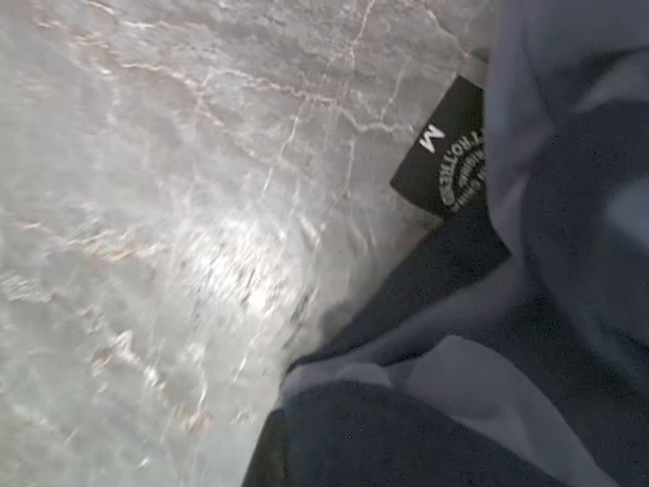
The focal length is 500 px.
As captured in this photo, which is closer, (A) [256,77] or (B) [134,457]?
(A) [256,77]

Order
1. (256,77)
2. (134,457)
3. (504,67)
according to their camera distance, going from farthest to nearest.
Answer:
1. (134,457)
2. (256,77)
3. (504,67)

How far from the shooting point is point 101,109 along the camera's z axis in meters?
0.14

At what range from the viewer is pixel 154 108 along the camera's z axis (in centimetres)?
13.6

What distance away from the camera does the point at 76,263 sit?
0.16 m

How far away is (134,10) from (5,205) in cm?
7.6

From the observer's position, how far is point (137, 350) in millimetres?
164

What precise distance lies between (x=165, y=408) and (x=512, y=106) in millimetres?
134

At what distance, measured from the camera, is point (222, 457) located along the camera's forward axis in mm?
169

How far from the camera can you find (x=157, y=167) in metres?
0.14

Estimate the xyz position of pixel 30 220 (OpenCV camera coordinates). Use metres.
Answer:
(-0.095, -0.008, 0.158)

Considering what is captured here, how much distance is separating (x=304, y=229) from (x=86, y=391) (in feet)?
0.32

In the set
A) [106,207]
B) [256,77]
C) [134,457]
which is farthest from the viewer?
[134,457]

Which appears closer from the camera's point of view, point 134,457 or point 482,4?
point 482,4

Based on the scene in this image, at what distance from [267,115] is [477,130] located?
0.05 m

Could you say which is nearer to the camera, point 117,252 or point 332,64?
point 332,64

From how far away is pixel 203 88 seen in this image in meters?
0.13

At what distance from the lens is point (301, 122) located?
12.9 centimetres

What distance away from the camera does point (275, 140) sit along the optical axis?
0.13m

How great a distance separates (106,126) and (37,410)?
0.10 meters

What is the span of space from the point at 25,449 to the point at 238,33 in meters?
0.16

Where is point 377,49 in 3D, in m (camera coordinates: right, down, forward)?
(0.013, -0.045, 0.119)

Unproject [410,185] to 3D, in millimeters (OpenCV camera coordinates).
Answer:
(21, -15, 128)
